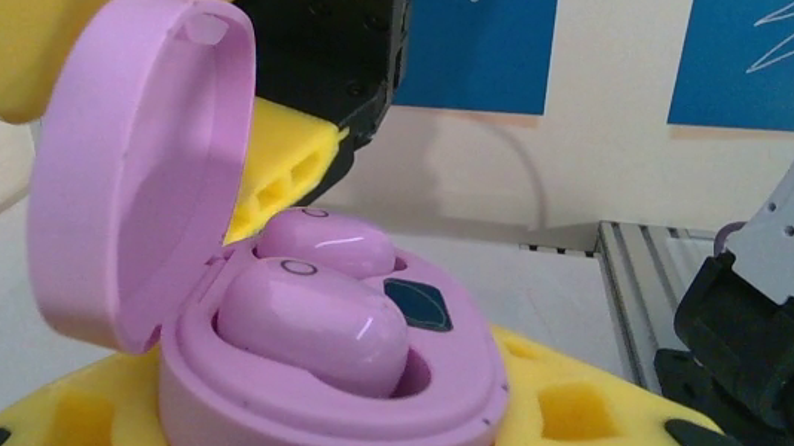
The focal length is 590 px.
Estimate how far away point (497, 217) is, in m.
0.705
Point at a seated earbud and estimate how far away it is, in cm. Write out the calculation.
Position in the image: (298, 312)
Endpoints: (229, 286), (407, 357)
Size in the image = sqrt((407 - 229)**2 + (357 - 286)**2) = 192 px
Actual size ~ 2.3 cm
Depth = focal length * actual size / size in the image = 590 * 2.3 / 192 = 7.1 cm
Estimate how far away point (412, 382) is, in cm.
6.8
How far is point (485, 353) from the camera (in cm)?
7.0
